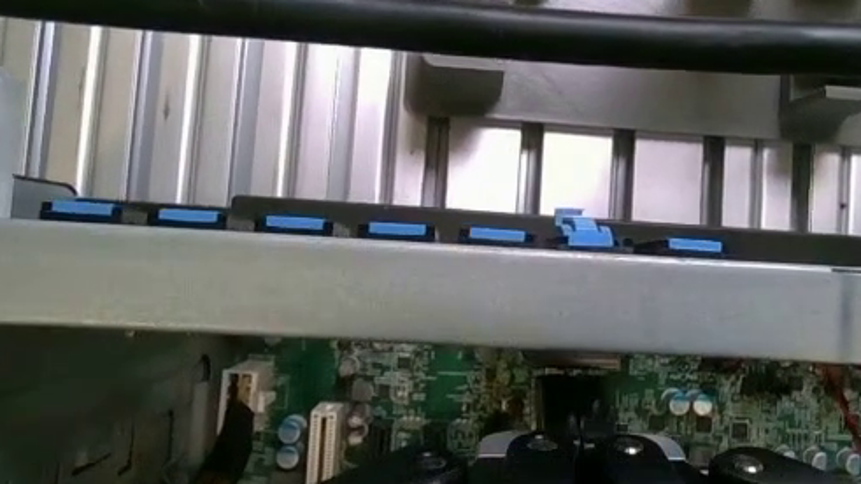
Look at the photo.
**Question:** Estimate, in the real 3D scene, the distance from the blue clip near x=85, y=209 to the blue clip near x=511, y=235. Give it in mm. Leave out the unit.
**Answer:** 82

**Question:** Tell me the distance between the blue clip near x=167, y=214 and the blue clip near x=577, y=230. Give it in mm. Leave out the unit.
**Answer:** 83

